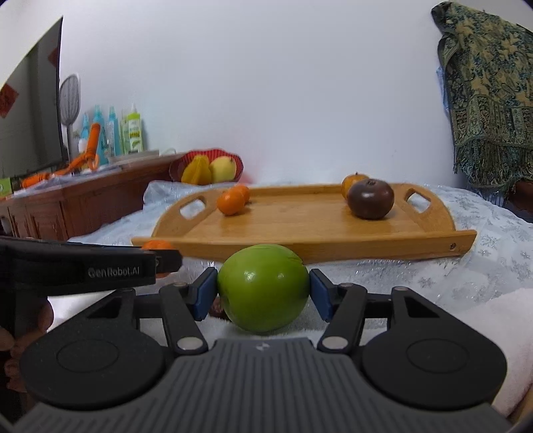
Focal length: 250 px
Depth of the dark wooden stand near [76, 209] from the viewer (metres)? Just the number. 0.406
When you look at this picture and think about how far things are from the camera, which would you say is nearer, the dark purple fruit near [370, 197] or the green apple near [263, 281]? green apple
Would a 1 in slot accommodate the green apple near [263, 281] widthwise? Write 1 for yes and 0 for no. 0
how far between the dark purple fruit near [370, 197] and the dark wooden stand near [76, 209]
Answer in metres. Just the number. 0.533
